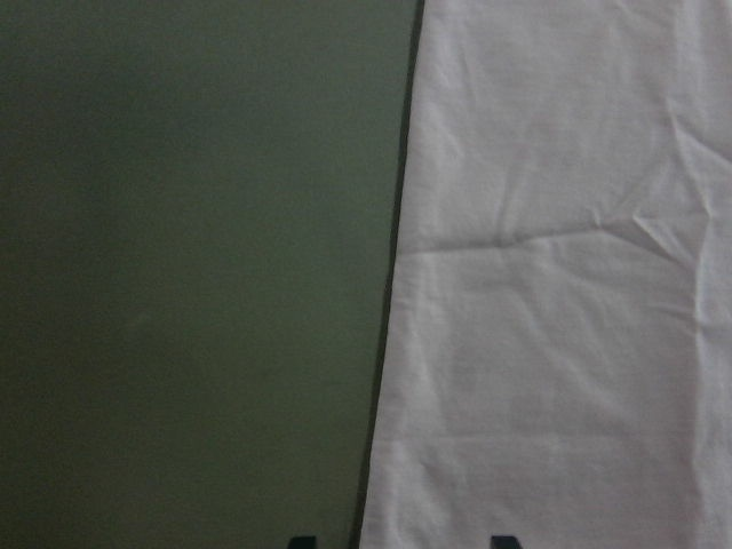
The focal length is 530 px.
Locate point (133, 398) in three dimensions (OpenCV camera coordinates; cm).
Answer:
(-7.4, 3.8, 16.9)

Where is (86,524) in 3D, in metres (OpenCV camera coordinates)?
(-0.087, 0.077, 0.164)

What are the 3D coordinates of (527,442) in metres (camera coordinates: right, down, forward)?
(0.054, 0.055, 0.177)

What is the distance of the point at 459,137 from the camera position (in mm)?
184

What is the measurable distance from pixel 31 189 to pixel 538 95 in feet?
0.569

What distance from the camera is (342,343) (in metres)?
0.176

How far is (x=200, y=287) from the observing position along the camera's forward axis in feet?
0.570

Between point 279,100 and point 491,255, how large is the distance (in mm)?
89

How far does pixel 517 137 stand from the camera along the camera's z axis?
186 millimetres

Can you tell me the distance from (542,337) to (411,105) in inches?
3.61

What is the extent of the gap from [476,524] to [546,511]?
2.4cm

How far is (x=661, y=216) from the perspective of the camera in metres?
0.187

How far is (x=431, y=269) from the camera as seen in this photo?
179 millimetres

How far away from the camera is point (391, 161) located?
0.183 m

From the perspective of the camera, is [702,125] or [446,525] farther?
[702,125]

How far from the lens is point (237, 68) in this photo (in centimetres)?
18.1

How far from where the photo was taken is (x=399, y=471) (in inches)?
6.76

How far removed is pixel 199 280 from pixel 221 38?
8.3 centimetres

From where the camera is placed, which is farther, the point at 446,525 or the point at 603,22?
the point at 603,22

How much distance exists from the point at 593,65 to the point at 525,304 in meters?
0.089
